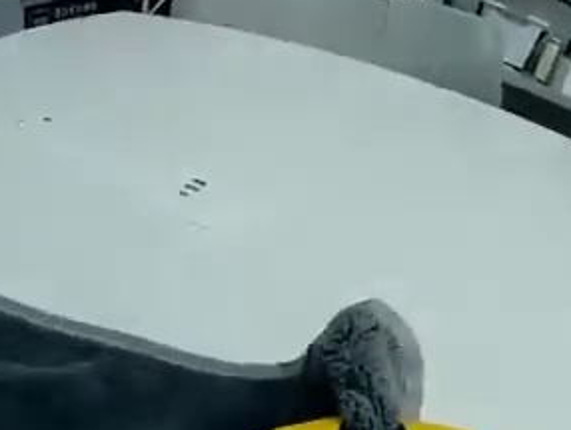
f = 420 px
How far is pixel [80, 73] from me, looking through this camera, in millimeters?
516 mm
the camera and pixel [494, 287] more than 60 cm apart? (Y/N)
N
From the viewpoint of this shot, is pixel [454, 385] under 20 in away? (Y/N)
Y
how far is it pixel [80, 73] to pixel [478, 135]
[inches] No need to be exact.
23 in
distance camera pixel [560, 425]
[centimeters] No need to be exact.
17 cm
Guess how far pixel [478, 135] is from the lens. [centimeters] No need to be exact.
55 cm
